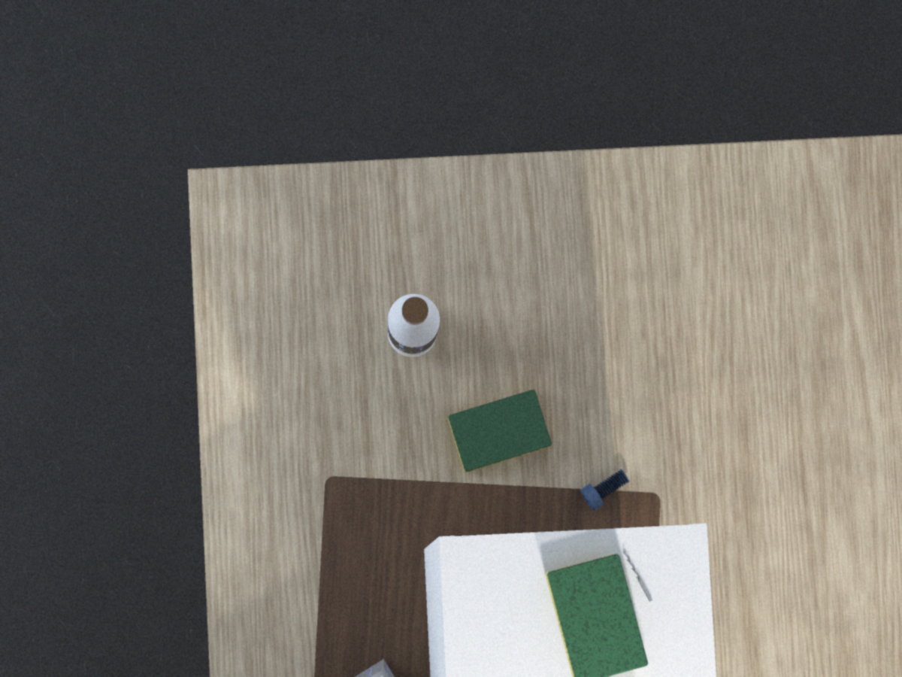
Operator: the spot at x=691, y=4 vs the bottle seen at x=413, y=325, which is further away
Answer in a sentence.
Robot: The spot at x=691, y=4 is farther.
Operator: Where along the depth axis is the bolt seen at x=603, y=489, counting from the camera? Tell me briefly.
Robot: 2.74 m or so.
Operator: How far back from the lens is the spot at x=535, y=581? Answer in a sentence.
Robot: It's roughly 2.04 m from the lens.
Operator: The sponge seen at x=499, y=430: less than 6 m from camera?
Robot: Yes.
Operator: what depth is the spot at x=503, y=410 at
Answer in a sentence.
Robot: The spot at x=503, y=410 sits about 2.74 m away.
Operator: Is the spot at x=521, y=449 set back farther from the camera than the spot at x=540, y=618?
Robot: Yes.
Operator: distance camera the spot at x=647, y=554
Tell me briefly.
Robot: Estimated at 2.04 m.
